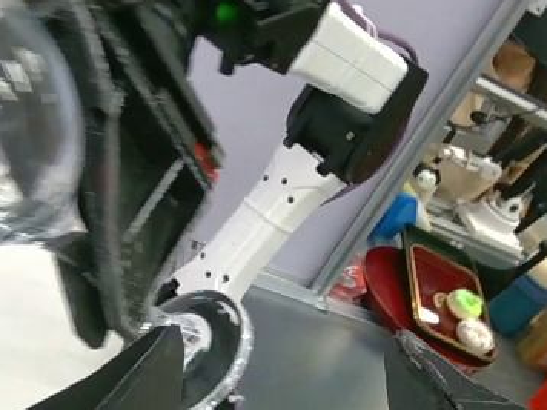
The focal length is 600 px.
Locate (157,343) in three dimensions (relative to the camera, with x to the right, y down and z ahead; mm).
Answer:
(-25, 30, 129)

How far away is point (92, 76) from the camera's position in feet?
0.712

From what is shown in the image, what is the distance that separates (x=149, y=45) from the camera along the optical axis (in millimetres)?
243

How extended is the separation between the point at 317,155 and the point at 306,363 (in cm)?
38.4

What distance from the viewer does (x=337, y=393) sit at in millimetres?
827

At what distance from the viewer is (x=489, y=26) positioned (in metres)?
0.800

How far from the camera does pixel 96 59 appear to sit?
21.9cm

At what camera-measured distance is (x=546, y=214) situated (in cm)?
202.6

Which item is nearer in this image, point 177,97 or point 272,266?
point 177,97

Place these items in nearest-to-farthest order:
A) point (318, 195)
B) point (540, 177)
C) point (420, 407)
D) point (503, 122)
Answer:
point (420, 407), point (318, 195), point (503, 122), point (540, 177)

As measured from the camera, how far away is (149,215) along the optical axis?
24.7cm

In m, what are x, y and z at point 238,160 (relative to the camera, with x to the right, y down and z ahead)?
(-0.051, -0.063, 0.897)

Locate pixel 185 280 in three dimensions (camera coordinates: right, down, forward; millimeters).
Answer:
(-90, 77, 607)

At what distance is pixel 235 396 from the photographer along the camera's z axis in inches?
28.69

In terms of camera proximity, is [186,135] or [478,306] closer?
[186,135]

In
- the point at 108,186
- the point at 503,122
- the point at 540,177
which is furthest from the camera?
the point at 540,177

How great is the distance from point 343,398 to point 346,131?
426 millimetres

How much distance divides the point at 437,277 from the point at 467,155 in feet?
1.267

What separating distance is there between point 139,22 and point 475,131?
902mm

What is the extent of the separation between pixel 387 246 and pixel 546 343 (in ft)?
6.325

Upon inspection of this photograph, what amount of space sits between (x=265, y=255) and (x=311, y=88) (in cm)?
16.7

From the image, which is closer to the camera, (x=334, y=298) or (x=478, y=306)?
(x=334, y=298)

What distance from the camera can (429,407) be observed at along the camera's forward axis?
9.9cm
